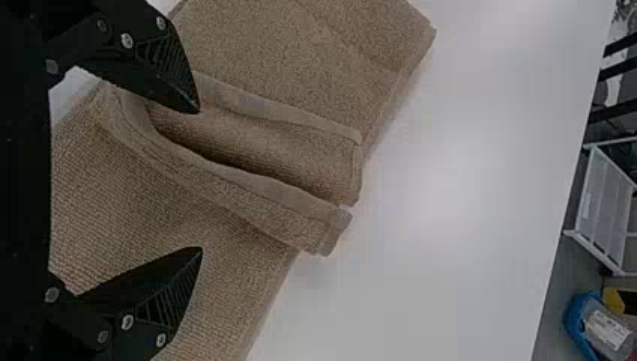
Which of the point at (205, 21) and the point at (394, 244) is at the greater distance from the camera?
The point at (394, 244)

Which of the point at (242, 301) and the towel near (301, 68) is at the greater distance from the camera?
The towel near (301, 68)

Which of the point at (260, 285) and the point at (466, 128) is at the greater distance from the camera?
The point at (466, 128)

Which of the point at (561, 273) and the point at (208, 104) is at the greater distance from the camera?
The point at (561, 273)

